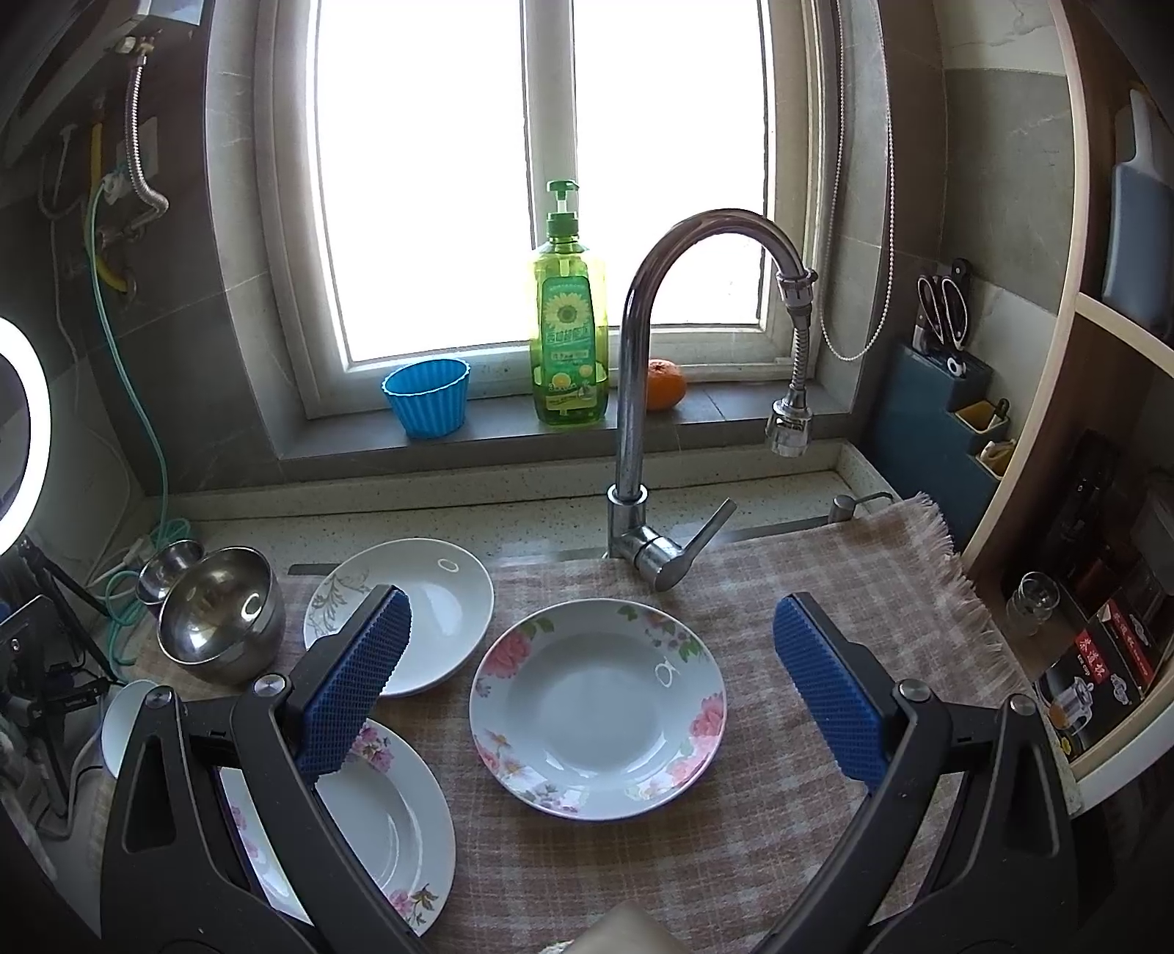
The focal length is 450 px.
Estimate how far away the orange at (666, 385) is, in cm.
56.2
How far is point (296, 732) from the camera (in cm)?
5.9
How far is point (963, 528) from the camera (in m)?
0.37
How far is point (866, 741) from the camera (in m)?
0.06
